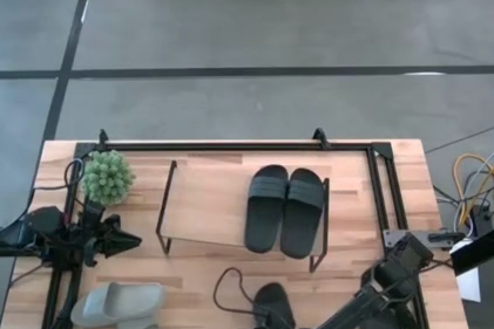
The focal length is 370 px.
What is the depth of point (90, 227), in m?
0.832
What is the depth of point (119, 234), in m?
0.874
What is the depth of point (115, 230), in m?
0.873
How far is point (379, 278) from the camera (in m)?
0.702
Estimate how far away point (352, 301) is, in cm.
65.5
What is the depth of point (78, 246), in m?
0.844
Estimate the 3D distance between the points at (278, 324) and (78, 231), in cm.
48.8
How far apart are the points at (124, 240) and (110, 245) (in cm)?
3.4
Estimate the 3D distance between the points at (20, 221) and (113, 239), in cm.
22.1
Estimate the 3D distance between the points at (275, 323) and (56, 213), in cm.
51.6
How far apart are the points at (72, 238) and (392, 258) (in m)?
0.671
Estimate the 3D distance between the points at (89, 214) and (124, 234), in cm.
9.4
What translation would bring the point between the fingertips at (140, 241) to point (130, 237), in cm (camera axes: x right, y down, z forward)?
-2.3, -1.0, 0.6
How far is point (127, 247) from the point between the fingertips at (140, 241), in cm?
3.2
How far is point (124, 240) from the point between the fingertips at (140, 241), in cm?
3.7
